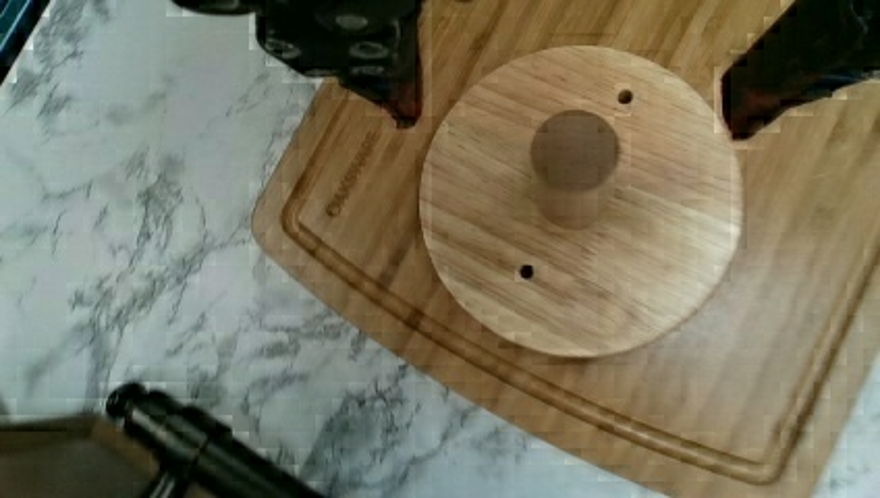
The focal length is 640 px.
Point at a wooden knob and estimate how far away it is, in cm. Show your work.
Pixel: (575, 140)
Endpoints: (534, 169), (613, 169)
Size in the image = 613 - 534 = 79 px
True size ≈ 2.7 cm
Distance = focal length · true size / size in the image = 640 · 2.7 / 79 = 21.9 cm
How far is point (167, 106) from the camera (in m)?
0.383
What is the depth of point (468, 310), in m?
0.287
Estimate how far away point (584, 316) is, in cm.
27.9
